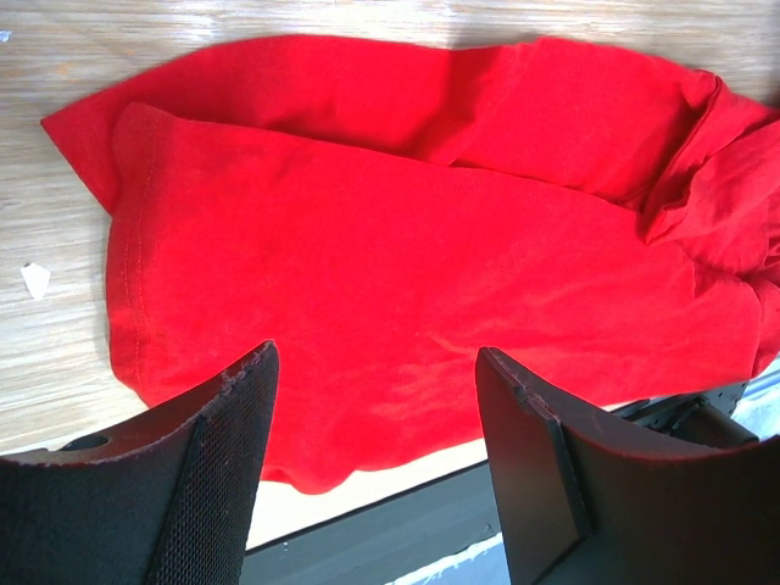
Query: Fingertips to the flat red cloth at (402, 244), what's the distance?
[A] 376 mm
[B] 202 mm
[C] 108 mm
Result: [C]
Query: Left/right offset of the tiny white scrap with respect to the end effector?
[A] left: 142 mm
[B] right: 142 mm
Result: [A]
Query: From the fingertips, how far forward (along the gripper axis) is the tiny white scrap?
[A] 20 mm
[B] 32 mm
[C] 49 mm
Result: [C]
